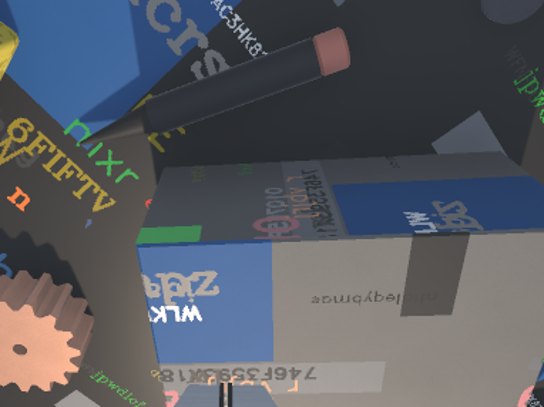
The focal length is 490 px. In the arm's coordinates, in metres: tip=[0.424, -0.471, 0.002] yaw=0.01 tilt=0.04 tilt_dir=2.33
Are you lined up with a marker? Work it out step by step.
Marker: at (232, 87)
Going straight down, the gripper lands at: (231, 271)
Offset right in the image ≈ -0.002 m
Offset up in the image ≈ 0.040 m
Image right, in the arm's axes = (cos(yaw), sin(yaw)) = (cos(0.01), sin(0.01)) = (1.000, 0.010)
Image up, in the arm's axes = (-sin(yaw), cos(yaw)) = (-0.010, 1.000)
Move = offset right × image right + offset up × image up = -0.002 × (1.000, 0.010) + 0.040 × (-0.010, 1.000) = (-0.002, 0.040) m
Target = tip + move = (0.424, -0.471) + (-0.002, 0.040) = (0.422, -0.431) m
Distance to move = √((-0.002)² + 0.040²) = 0.040 m
Lined up (within 0.02 m)? 0.040 ≥ 0.02, so no
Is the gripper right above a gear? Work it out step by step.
Gear: at (27, 332)
Going straight down, the gripper lands at: (231, 271)
Offset right in the image ≈ -0.086 m
Offset up in the image ≈ -0.057 m
Image right, in the arm's axes = (cos(yaw), sin(yaw)) = (cos(0.01), sin(0.01)) = (1.000, 0.010)
Image up, in the arm's axes = (-sin(yaw), cos(yaw)) = (-0.010, 1.000)
Move = offset right × image right + offset up × image up = -0.086 × (1.000, 0.010) + (-0.057) × (-0.010, 1.000) = (-0.085, -0.058) m
Target = tip + move = (0.424, -0.471) + (-0.085, -0.058) = (0.339, -0.529) m
Distance to move = √((-0.085)² + (-0.058)²) = 0.103 m
Lined up (within 0.02 m)? 0.103 ≥ 0.02, so no
